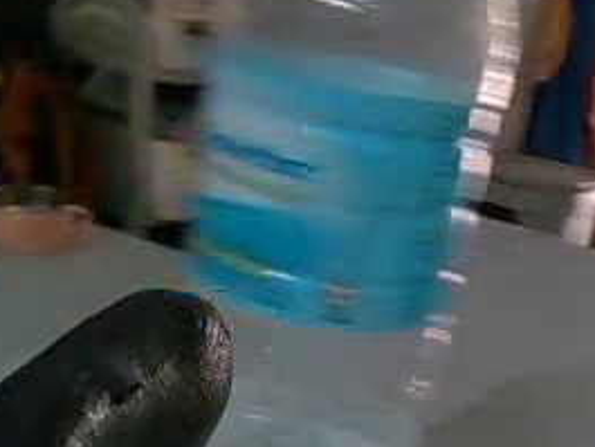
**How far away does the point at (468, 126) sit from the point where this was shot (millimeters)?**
about 201 mm

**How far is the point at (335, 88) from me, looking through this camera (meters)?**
about 0.191 m

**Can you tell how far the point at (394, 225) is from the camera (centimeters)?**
about 19.8 cm

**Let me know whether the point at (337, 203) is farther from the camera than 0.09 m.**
yep

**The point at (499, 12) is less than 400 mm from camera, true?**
yep

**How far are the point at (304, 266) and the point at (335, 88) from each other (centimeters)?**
about 3.8 cm

